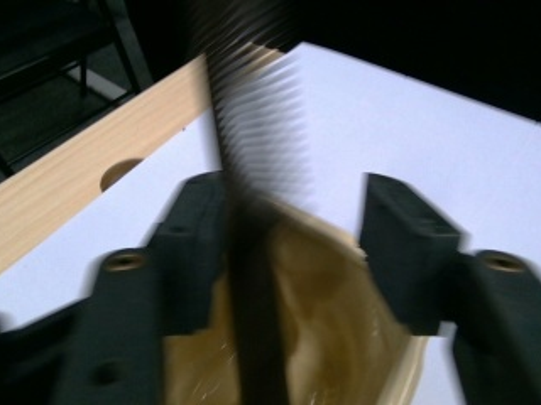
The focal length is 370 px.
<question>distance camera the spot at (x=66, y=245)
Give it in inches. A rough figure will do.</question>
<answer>Approximately 10 inches</answer>
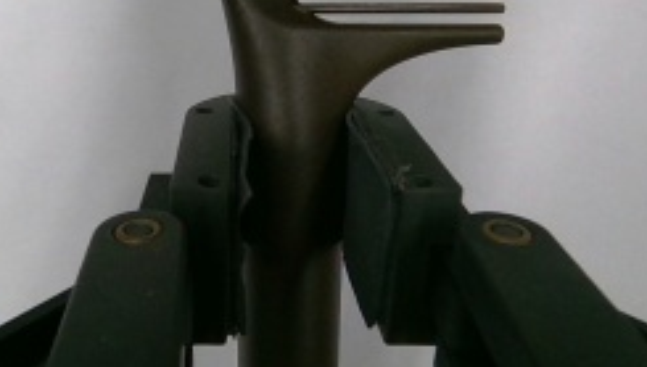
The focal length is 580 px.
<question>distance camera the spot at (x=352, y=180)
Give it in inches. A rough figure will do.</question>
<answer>Approximately 4 inches</answer>
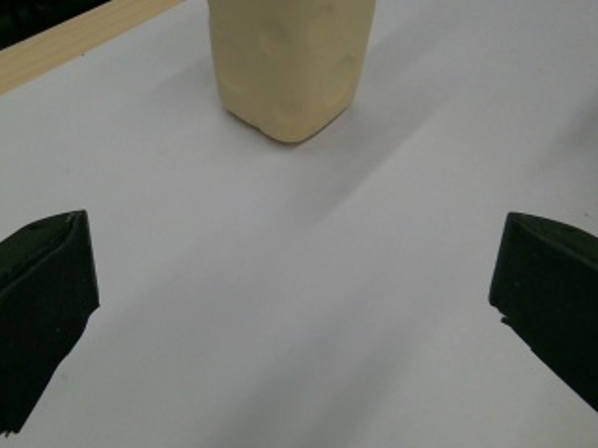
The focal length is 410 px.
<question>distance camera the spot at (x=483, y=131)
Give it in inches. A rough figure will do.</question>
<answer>Approximately 12 inches</answer>
